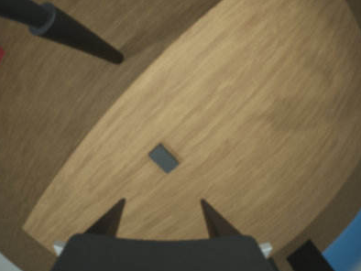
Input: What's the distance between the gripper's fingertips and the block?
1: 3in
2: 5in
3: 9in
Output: 3
